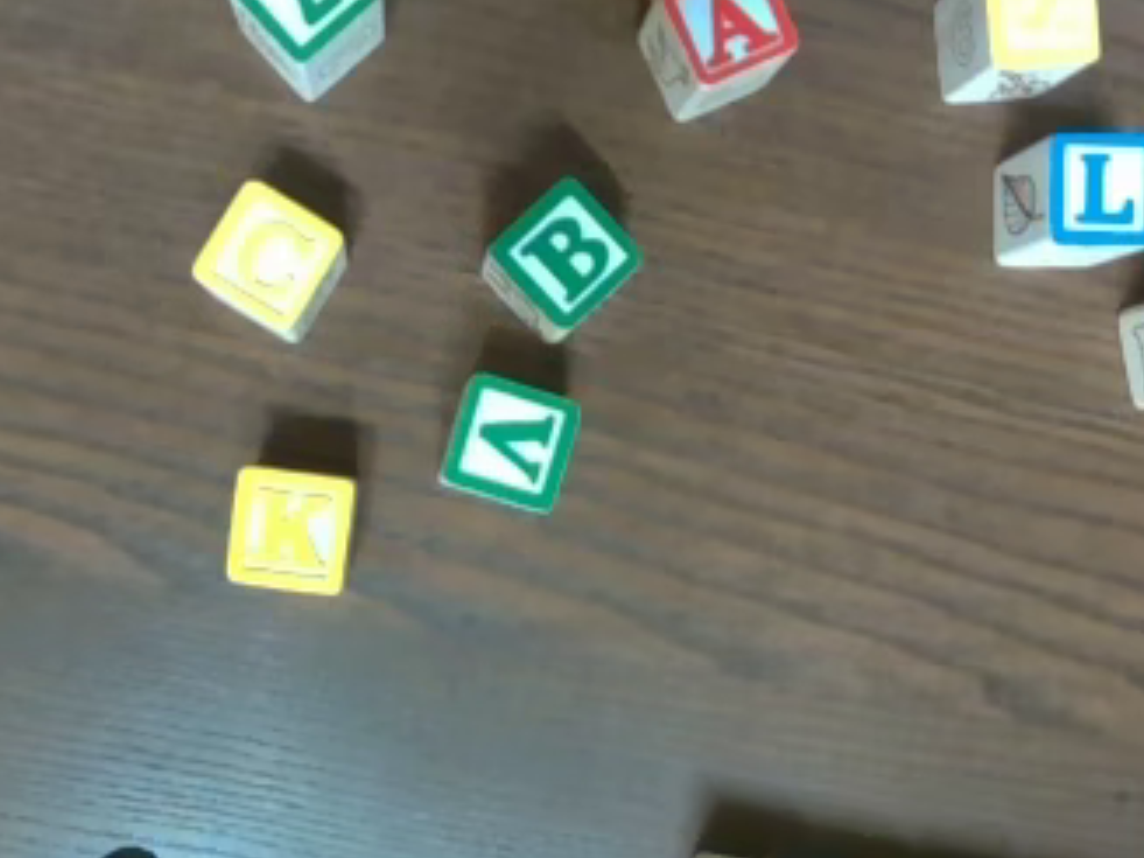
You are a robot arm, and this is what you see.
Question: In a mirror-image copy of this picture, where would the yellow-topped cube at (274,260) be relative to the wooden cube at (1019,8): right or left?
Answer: right

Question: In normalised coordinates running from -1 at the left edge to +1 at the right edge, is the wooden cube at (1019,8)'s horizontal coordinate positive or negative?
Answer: positive

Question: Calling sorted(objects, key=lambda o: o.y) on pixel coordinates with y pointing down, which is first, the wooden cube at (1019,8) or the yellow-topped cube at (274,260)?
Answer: the wooden cube

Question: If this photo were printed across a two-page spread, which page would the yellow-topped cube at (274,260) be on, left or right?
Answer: left

